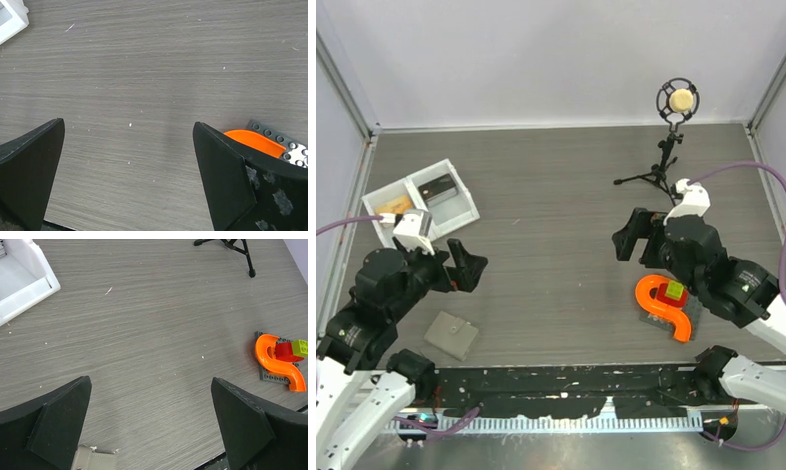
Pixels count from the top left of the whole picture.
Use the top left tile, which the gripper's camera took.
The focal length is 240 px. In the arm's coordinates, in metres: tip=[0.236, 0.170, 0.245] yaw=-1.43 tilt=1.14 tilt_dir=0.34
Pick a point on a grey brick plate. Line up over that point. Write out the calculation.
Grey brick plate: at (305, 154)
Where the gripper would land: (189, 141)
Error right in the image ≈ 0.144 m
Error up in the image ≈ -0.019 m
Image right, in the arm's axes = (cos(yaw), sin(yaw)) = (cos(-1.43), sin(-1.43)) = (0.140, -0.990)
Image up, in the arm's axes = (-sin(yaw), cos(yaw)) = (0.990, 0.140)
Move = error right × image right + error up × image up = 0.144 × (0.140, -0.990) + (-0.019) × (0.990, 0.140) = (0.001, -0.145) m
New position = tip + move = (0.236, 0.170) + (0.001, -0.145) = (0.237, 0.025) m
Distance to move = √(0.001² + (-0.145)²) = 0.145 m
Already lined up (within 0.02 m)? 0.145 ≥ 0.02, so no
